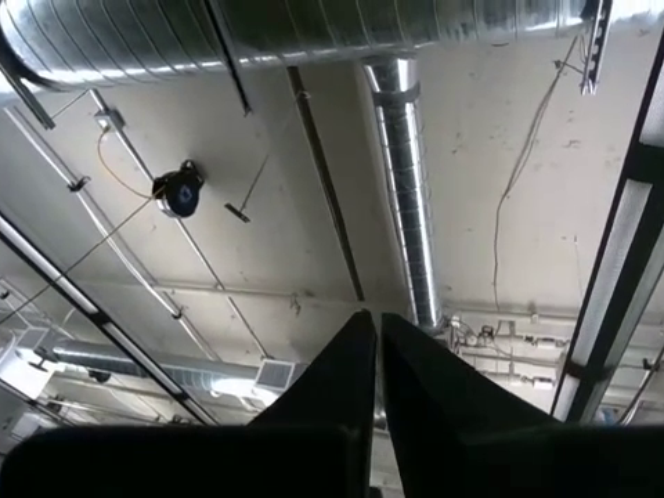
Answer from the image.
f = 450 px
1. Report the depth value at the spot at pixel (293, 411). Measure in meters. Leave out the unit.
0.06
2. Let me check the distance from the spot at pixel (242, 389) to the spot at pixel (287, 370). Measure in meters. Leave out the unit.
0.40
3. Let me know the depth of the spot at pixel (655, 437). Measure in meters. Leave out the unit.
0.03
